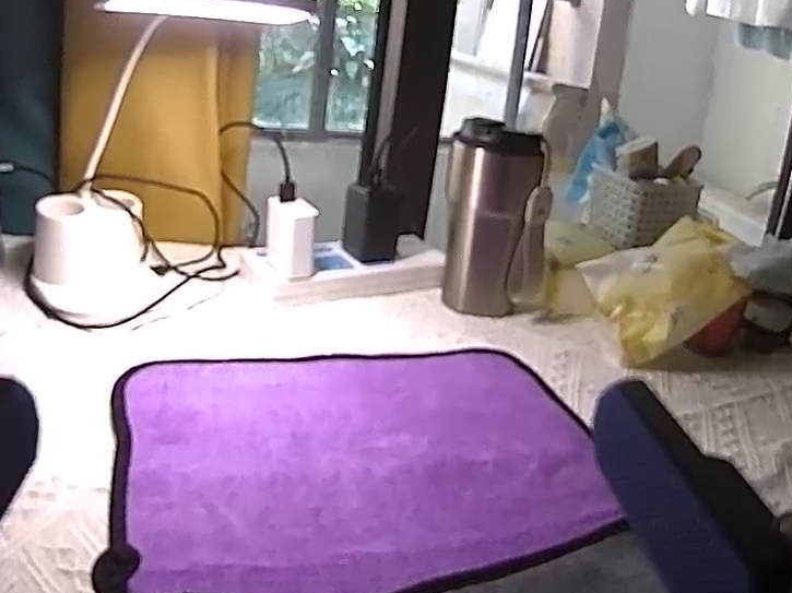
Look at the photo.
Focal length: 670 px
Assuming x increases rightward, does the lit desk lamp have a smaller x-coordinate than the image's centre pixel?

yes

Which of the steel tumbler or the lit desk lamp would a right-to-left scan of the image pass over first?

the steel tumbler

If a detector's box slid from the steel tumbler onto the power strip by mistake, did it slide right or left?

left

